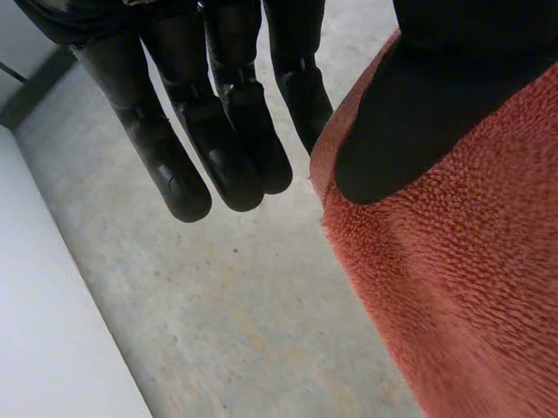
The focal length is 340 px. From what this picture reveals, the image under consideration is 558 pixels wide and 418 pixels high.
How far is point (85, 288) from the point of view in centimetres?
73.9

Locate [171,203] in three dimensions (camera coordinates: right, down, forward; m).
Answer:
(-0.038, -0.003, 0.121)

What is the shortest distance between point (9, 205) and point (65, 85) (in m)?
0.552

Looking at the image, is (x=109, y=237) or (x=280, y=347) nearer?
(x=280, y=347)

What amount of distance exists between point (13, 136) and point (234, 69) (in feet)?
4.464

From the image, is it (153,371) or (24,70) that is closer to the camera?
(153,371)

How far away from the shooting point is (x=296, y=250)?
0.598m

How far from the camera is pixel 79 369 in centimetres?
54.2

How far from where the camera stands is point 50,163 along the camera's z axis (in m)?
1.006

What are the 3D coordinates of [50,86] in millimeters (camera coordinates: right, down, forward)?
(-798, -436, 1177)

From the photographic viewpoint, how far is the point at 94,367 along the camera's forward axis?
56.8 cm

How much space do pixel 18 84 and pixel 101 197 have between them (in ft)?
2.051

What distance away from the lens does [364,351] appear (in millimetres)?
495

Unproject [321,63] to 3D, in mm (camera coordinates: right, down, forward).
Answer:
(90, -325, 743)

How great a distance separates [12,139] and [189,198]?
1.348 m

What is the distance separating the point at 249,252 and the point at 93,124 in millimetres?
689

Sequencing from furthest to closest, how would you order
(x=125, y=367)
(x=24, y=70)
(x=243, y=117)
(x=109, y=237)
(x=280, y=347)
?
(x=24, y=70)
(x=109, y=237)
(x=125, y=367)
(x=280, y=347)
(x=243, y=117)

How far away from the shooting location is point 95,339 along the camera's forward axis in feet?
2.063

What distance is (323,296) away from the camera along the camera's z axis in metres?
0.549

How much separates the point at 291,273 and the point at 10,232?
0.598 metres

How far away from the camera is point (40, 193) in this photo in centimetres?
96.3

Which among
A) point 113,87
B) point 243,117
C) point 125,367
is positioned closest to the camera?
point 113,87

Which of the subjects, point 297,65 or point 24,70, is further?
point 24,70
